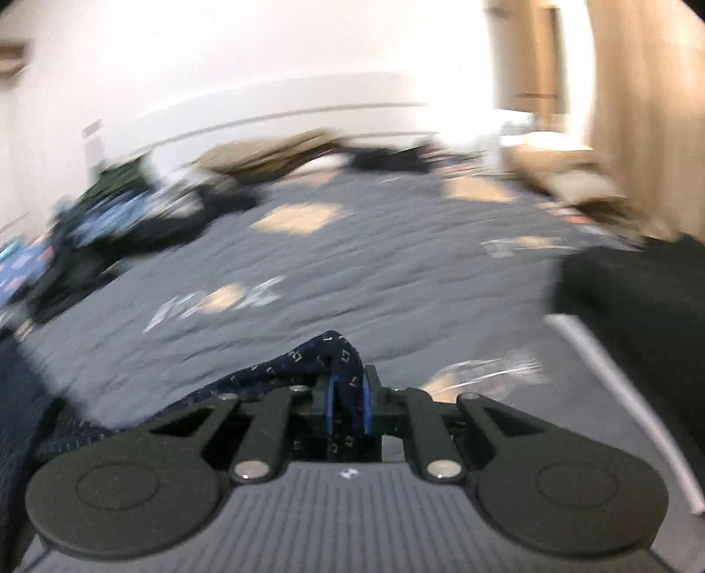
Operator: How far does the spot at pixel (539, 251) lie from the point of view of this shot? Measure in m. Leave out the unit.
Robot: 0.492
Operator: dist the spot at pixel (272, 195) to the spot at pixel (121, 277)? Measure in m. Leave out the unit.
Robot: 0.613
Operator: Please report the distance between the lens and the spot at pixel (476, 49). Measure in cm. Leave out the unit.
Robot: 137.2
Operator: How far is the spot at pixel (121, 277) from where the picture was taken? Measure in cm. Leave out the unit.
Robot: 59.9
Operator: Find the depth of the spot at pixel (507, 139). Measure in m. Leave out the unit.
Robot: 1.381
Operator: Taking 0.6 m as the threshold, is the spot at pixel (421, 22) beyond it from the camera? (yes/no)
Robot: yes
